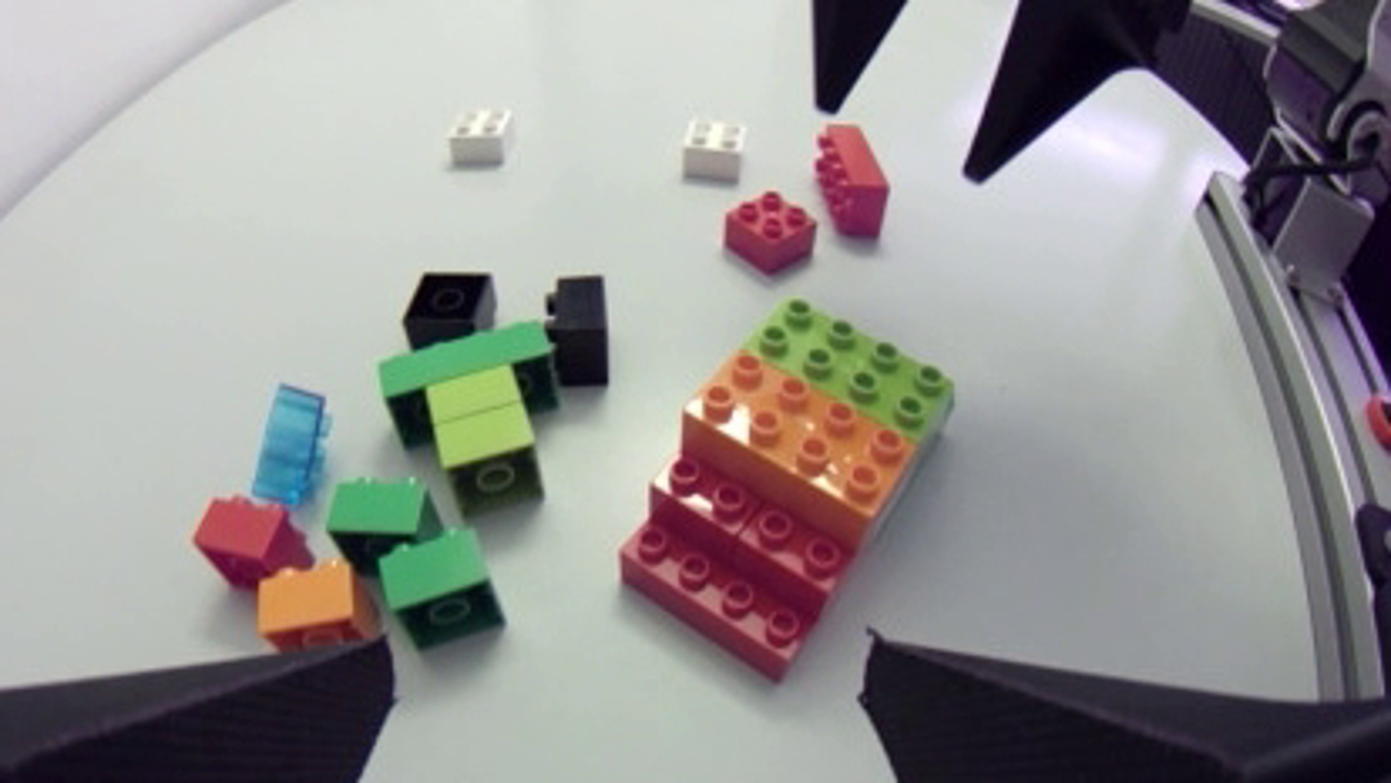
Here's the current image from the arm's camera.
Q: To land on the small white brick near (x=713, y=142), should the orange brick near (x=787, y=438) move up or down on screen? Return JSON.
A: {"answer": "up"}
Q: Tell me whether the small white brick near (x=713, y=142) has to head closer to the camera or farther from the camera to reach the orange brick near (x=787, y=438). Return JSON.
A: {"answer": "closer"}
